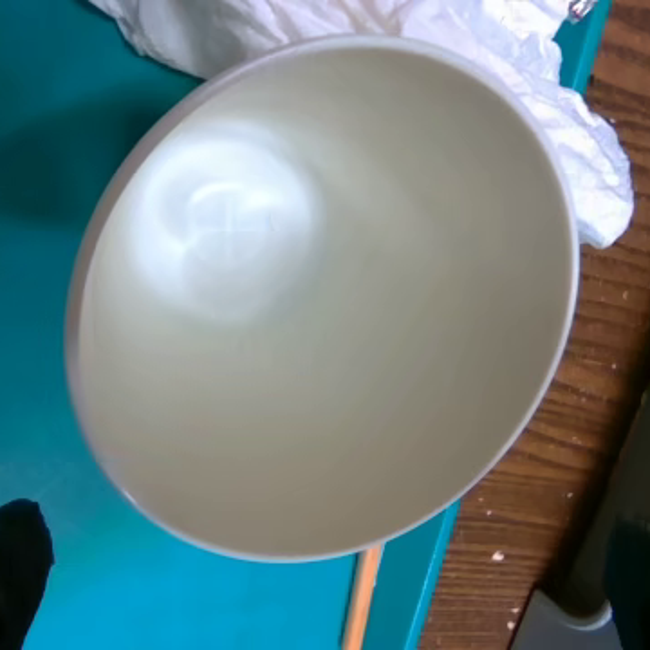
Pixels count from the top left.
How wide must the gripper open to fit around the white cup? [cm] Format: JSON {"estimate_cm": 7.3}
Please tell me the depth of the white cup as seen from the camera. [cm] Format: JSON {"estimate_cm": 13.3}
